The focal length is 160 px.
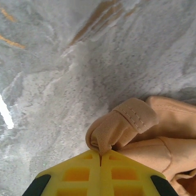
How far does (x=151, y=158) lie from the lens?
0.107 meters

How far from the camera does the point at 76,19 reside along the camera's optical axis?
7.3 cm

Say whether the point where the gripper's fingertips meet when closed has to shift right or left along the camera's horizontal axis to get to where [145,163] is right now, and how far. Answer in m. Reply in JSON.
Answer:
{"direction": "right", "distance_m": 0.031}

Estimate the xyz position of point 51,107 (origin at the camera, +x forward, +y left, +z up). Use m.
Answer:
(0.101, 0.029, -0.006)

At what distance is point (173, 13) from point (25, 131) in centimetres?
11.2

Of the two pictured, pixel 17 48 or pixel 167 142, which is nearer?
pixel 17 48

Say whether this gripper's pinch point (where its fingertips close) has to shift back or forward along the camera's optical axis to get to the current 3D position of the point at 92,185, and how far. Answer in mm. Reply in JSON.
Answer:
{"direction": "back", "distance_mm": 37}

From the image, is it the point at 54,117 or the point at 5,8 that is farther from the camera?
the point at 54,117

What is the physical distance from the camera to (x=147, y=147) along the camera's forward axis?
0.109m

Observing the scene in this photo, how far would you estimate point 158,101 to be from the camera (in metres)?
0.110

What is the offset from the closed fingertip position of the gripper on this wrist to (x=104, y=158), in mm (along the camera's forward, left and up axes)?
(-16, -2, 6)

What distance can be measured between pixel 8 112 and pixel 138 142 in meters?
0.087

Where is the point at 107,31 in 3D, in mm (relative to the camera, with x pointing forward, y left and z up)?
(79, -5, 33)

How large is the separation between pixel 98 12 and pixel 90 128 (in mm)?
60

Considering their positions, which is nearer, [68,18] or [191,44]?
[68,18]

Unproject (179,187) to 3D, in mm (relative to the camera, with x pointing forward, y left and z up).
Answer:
(135, -69, -76)

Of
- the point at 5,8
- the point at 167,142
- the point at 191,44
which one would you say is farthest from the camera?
the point at 167,142

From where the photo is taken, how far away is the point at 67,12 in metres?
0.071

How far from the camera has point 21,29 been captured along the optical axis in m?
0.071

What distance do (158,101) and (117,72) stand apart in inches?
1.47

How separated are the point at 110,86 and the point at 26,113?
5.5 cm

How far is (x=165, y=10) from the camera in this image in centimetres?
7.8

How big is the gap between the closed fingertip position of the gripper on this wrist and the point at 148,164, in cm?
3.8

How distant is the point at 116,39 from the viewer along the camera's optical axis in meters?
0.082

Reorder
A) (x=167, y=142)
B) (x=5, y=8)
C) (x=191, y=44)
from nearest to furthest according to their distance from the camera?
(x=5, y=8)
(x=191, y=44)
(x=167, y=142)

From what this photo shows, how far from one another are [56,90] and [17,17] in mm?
41

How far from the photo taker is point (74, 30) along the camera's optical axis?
0.075m
